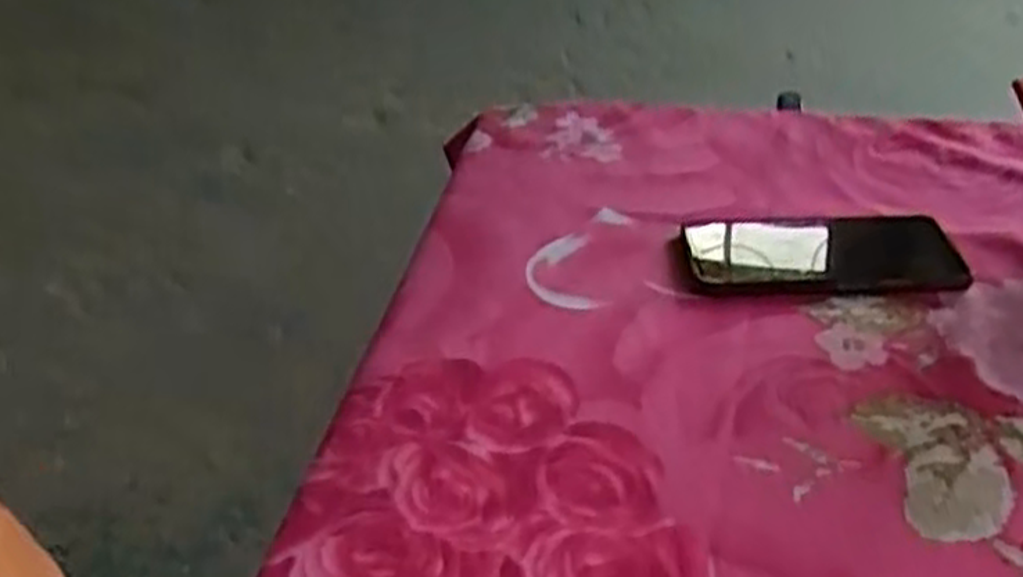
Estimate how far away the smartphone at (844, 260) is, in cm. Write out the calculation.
Opposite edges: (684, 254), (961, 254)
Real size parallel to the image plane: about 16.9 cm
Size in the image = 961 - 684 = 277 px
Focal length: about 1060 px
Distance = focal length * real size / size in the image = 1060 * 16.9 / 277 = 64.7 cm
